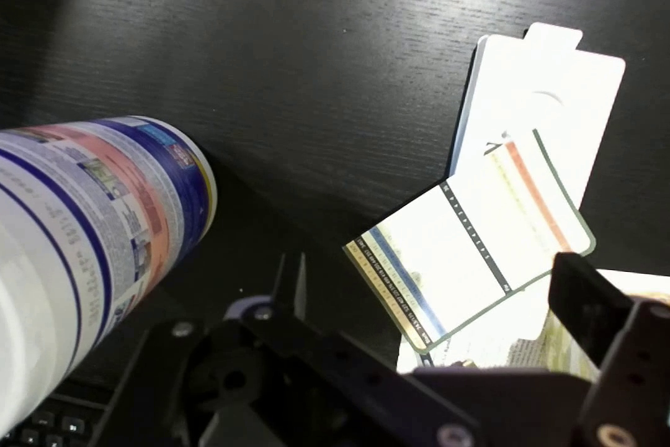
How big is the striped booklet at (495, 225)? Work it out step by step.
True span ≈ 15.0 cm
Opposite edges: (379, 297), (562, 185)
Apparent span = √((562 − 379)² + (297 − 185)²) = 215 px
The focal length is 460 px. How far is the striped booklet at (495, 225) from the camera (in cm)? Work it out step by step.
Depth = focal length × true span / apparent span = 460 × 15.0 / 215 = 32.1 cm
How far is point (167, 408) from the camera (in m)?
0.083
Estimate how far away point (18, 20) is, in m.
0.308
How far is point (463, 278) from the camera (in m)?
0.330
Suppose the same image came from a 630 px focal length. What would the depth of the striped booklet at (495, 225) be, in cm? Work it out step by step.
Depth = focal length × true span / apparent span = 630 × 15.0 / 215 = 44.0 cm
